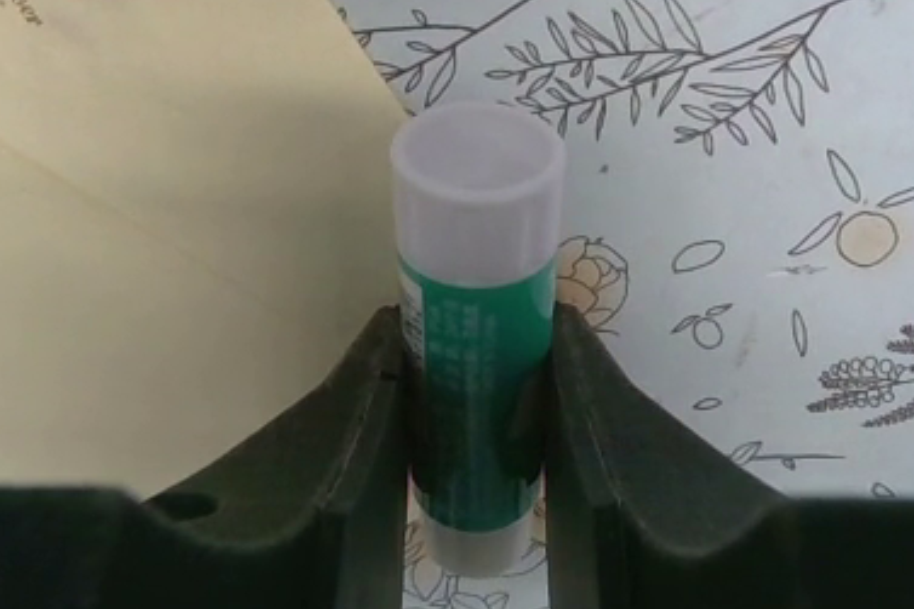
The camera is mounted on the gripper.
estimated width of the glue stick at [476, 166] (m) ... 0.018
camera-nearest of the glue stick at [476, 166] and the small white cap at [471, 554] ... glue stick
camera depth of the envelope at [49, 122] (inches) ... 5.6
